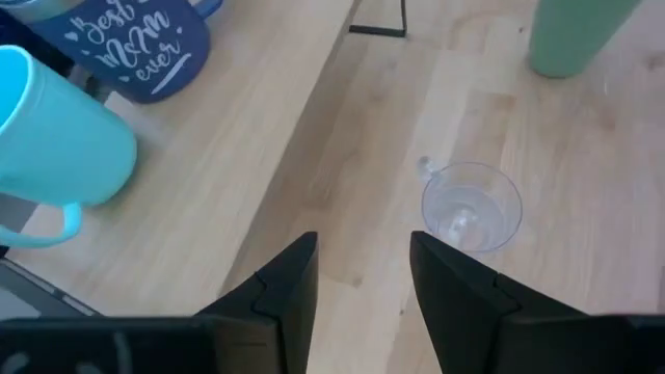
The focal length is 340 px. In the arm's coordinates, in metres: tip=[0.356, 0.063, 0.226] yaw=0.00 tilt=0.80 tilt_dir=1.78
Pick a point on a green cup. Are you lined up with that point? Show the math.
Green cup: pixel (576, 24)
Where the gripper would land if lowered straight down: (399, 311)
Gap right in the image ≈ 0.171 m
Gap up in the image ≈ 0.217 m
Image right, in the arm's axes = (cos(yaw), sin(yaw)) = (cos(0.00), sin(0.00)) = (1.000, 0.000)
Image up, in the arm's axes = (-sin(yaw), cos(yaw)) = (0.000, 1.000)
Move = gap right * image right + gap up * image up = 0.171 * (1.000, 0.000) + 0.217 * (0.000, 1.000) = (0.171, 0.217) m
Target = tip + move = (0.356, 0.063) + (0.171, 0.217) = (0.527, 0.280) m
Length of the move = sqrt(0.171^2 + 0.217^2) = 0.276 m
Lined up (within 0.02 m)? 0.276 >= 0.02, so no
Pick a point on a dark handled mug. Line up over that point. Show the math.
Dark handled mug: pixel (137, 41)
Where the gripper would land if lowered straight down: (399, 311)
Gap right in the image ≈ -0.162 m
Gap up in the image ≈ 0.168 m
Image right, in the arm's axes = (cos(yaw), sin(yaw)) = (cos(0.00), sin(0.00)) = (1.000, 0.000)
Image up, in the arm's axes = (-sin(yaw), cos(yaw)) = (0.000, 1.000)
Move = gap right * image right + gap up * image up = -0.162 * (1.000, 0.000) + 0.168 * (0.000, 1.000) = (-0.162, 0.168) m
Target = tip + move = (0.356, 0.063) + (-0.162, 0.168) = (0.194, 0.231) m
Length of the move = sqrt((-0.162)^2 + 0.168^2) = 0.233 m
Already lined up (within 0.02 m)? 0.233 >= 0.02, so no
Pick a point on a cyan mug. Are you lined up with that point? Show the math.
Cyan mug: pixel (68, 141)
Where the gripper would land if lowered straight down: (399, 311)
Gap right in the image ≈ -0.189 m
Gap up in the image ≈ 0.087 m
Image right, in the arm's axes = (cos(yaw), sin(yaw)) = (cos(0.00), sin(0.00)) = (1.000, 0.000)
Image up, in the arm's axes = (-sin(yaw), cos(yaw)) = (0.000, 1.000)
Move = gap right * image right + gap up * image up = -0.189 * (1.000, 0.000) + 0.087 * (0.000, 1.000) = (-0.189, 0.087) m
Target = tip + move = (0.356, 0.063) + (-0.189, 0.087) = (0.167, 0.150) m
Length of the move = sqrt((-0.189)^2 + 0.087^2) = 0.208 m
Lined up (within 0.02 m)? 0.208 >= 0.02, so no
